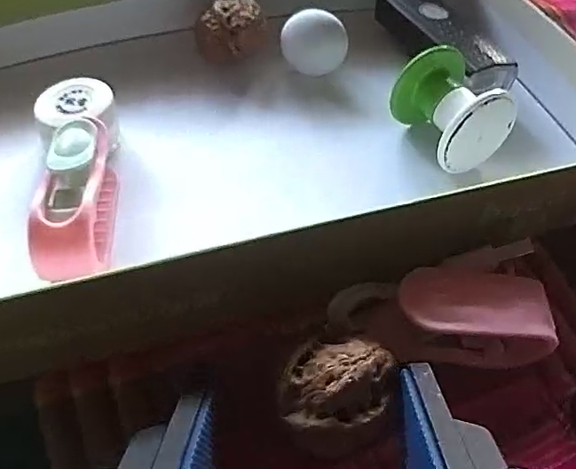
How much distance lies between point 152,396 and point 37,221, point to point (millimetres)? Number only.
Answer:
52
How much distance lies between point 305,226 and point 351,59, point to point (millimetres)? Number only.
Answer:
126
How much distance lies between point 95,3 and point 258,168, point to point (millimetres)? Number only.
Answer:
102
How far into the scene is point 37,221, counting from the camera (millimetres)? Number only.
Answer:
128
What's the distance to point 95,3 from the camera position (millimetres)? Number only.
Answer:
198
